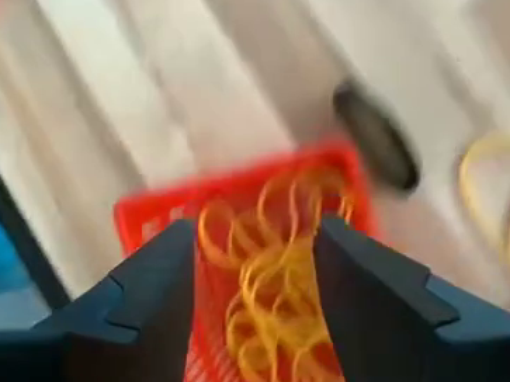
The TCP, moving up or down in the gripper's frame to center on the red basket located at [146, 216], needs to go 5.2 centimeters down.
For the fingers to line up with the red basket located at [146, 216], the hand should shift 4.6 centimeters to the left.
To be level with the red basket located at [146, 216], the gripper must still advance 10.7 centimeters.
